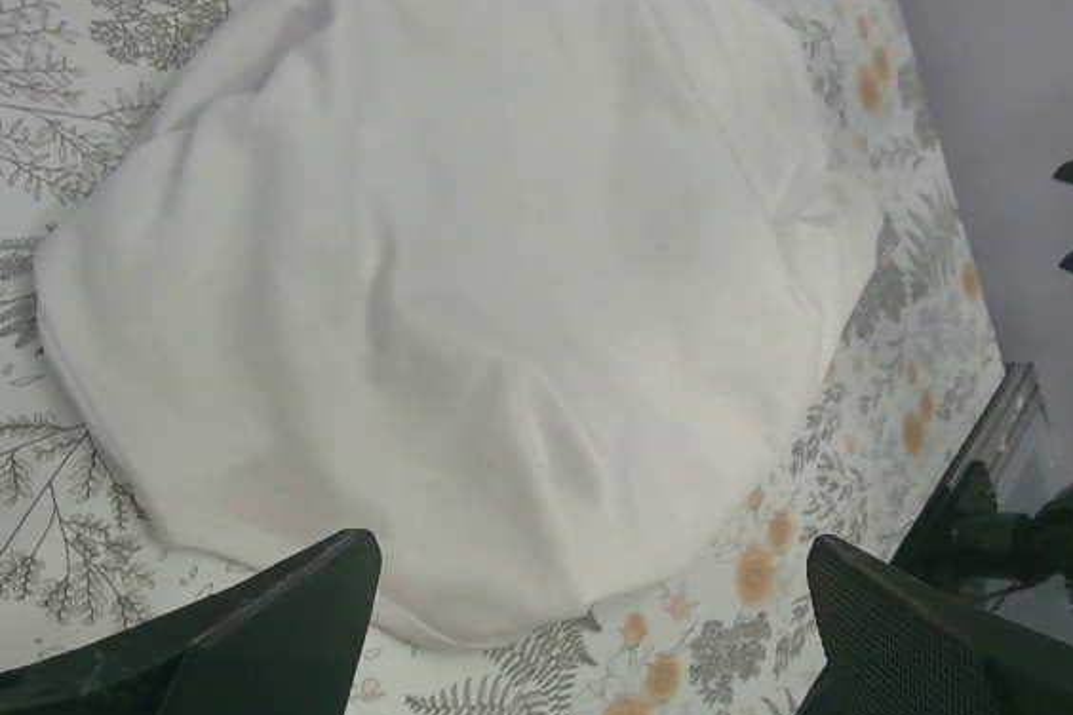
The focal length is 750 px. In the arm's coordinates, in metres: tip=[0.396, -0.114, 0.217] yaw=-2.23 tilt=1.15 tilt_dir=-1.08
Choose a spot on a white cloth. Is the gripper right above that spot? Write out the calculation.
White cloth: at (480, 280)
Going straight down, the gripper lands at: (253, 542)
Offset right in the picture ≈ 0.099 m
Offset up in the picture ≈ 0.130 m
Picture right, in the arm's axes = (cos(yaw), sin(yaw)) = (cos(-2.23), sin(-2.23)) = (-0.612, -0.790)
Picture up, in the arm's axes = (-sin(yaw), cos(yaw)) = (0.790, -0.612)
Move = offset right × picture right + offset up × picture up = 0.099 × (-0.612, -0.790) + 0.130 × (0.790, -0.612) = (0.042, -0.158) m
Goal = tip + move = (0.396, -0.114) + (0.042, -0.158) = (0.438, -0.272) m
Distance to move = √(0.042² + (-0.158)²) = 0.163 m
Lined up (within 0.02 m)? 0.163 ≥ 0.02, so no
